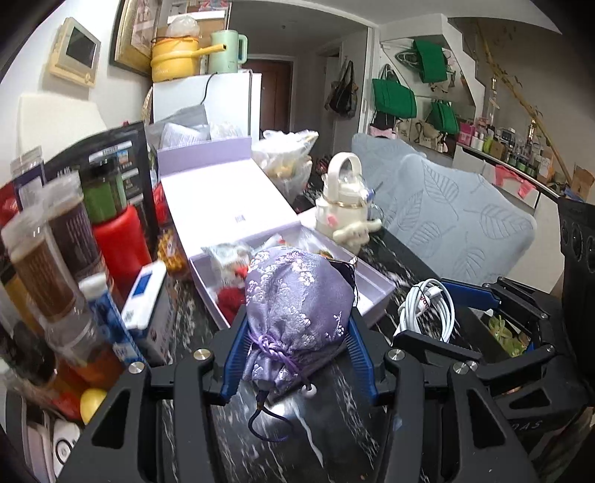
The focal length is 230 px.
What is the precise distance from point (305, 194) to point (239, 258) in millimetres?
449

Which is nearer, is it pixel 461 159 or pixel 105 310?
pixel 105 310

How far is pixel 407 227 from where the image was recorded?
0.597 meters

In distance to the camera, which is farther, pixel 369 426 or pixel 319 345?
pixel 369 426

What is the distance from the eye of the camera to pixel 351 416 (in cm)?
20.3

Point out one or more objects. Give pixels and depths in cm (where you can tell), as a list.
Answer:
- blue tube [112, 320]: 16.1 cm
- purple brocade drawstring pouch [298, 301]: 10.0 cm
- open lilac box [372, 286]: 34.0 cm
- red canister [119, 238]: 23.1 cm
- lemon [91, 403]
- grey leaf-patterned cushion [465, 223]: 46.2 cm

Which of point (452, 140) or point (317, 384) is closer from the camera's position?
point (317, 384)

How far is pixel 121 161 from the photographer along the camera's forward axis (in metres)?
0.283

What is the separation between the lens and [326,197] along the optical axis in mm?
379

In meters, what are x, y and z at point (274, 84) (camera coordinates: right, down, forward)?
(-0.364, -2.801, 3.062)

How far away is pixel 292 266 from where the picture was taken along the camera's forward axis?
112mm

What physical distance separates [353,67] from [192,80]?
179.1cm

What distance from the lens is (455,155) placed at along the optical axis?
1.337 m

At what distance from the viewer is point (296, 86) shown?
10.112 ft

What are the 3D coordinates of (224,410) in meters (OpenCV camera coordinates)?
(-0.080, 0.177, 0.200)

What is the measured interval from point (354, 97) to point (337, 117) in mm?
437

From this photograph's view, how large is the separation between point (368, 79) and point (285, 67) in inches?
89.08

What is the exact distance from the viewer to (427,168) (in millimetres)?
547
